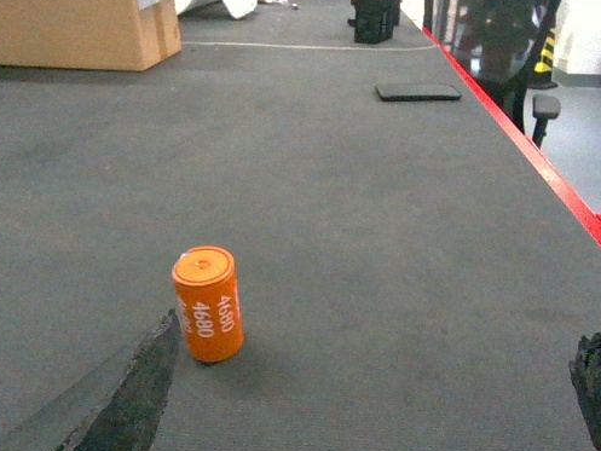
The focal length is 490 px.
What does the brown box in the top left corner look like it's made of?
Cardboard
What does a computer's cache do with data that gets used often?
Keeps it ready for faster access
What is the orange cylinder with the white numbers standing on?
A dark grey flat surface
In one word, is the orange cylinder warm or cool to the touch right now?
Unknown
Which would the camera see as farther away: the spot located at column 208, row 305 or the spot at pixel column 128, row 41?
The spot at pixel column 128, row 41
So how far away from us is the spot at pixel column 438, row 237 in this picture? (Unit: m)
Approx. 0.537 m
